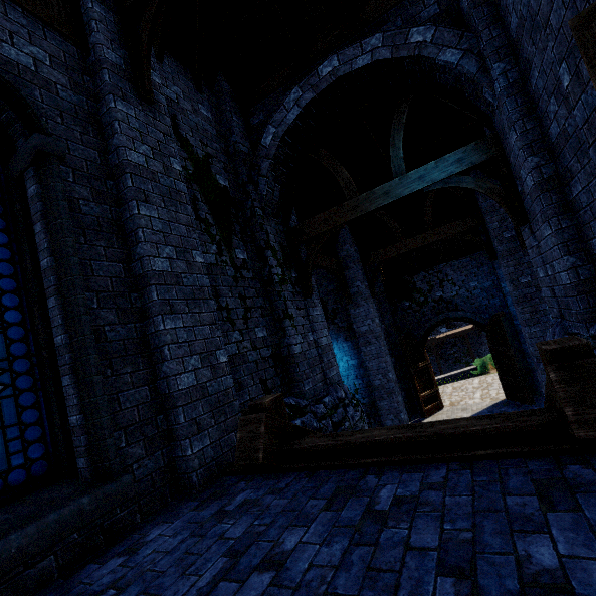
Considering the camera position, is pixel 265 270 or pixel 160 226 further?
pixel 265 270

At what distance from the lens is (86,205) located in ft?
12.5

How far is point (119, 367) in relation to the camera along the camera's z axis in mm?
3541

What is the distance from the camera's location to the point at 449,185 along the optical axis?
6084mm

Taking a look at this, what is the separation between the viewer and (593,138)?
264 centimetres

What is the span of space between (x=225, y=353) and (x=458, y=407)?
40.3 feet

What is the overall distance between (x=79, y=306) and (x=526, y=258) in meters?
11.3

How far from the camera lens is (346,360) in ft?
41.9

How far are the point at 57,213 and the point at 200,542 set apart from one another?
3313mm

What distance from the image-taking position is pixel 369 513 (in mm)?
2305

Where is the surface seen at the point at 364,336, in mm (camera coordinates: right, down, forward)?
(2521, 1467, 12127)

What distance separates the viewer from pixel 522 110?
4616 millimetres

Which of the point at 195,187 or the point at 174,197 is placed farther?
the point at 195,187

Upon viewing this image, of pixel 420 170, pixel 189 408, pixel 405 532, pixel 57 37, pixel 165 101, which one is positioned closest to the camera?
pixel 405 532

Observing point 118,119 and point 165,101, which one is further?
point 165,101

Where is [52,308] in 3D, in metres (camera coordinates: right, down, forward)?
(-2.43, 0.11, 3.22)

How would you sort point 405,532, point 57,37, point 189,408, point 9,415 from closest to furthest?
point 405,532 < point 9,415 < point 189,408 < point 57,37

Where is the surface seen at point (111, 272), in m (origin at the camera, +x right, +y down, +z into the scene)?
(-2.19, -0.29, 3.81)

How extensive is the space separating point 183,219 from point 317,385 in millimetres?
4117

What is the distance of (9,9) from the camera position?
12.3 ft

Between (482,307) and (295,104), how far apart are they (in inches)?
433

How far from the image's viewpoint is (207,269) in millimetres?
5288

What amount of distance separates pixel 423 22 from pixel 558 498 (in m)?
7.06
